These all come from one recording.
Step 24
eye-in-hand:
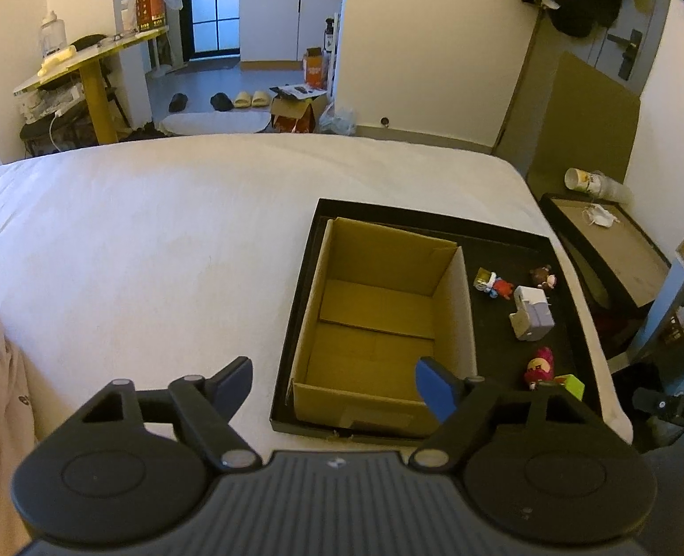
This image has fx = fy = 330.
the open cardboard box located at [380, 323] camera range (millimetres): 370
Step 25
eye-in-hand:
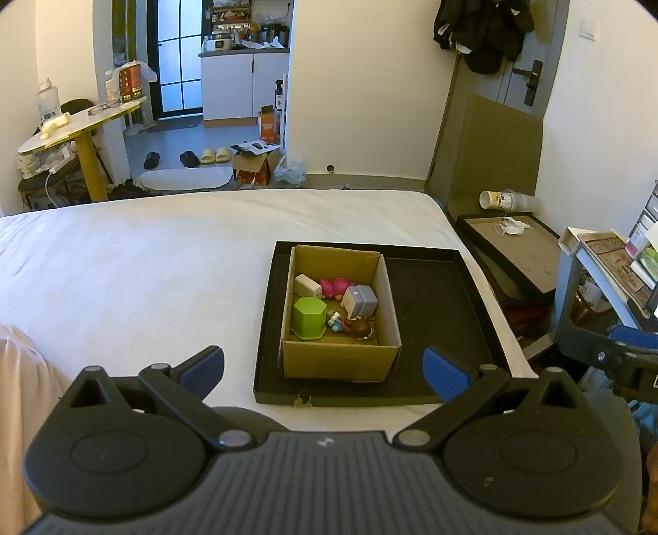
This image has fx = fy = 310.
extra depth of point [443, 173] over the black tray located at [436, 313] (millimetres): 1069
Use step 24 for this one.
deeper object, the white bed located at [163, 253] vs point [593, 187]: point [593, 187]
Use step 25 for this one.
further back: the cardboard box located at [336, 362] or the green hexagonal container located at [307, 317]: green hexagonal container
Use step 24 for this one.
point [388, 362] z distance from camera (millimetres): 342
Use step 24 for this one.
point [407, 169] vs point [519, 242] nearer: point [519, 242]
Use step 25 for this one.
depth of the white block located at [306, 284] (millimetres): 494
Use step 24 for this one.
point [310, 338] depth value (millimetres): 304
